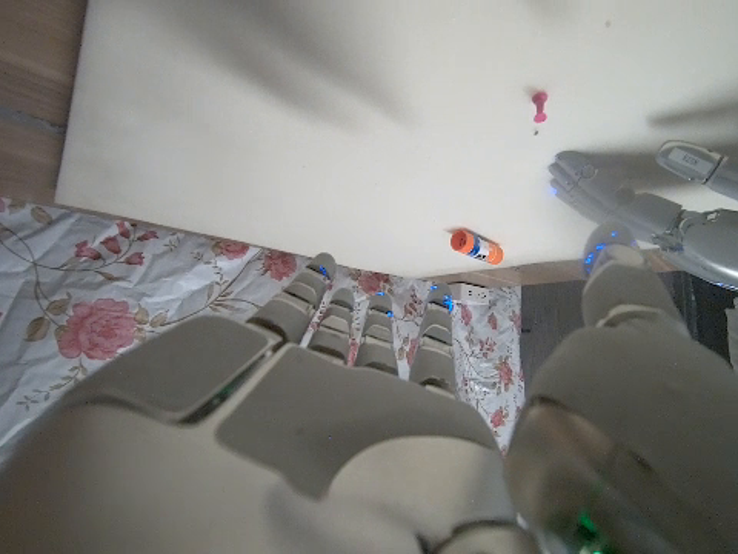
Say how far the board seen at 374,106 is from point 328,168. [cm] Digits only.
9.0

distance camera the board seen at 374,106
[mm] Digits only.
218

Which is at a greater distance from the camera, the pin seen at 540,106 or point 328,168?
point 328,168

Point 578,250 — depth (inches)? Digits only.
19.3

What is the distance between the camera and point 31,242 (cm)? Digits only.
49.9

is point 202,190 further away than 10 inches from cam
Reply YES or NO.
YES.

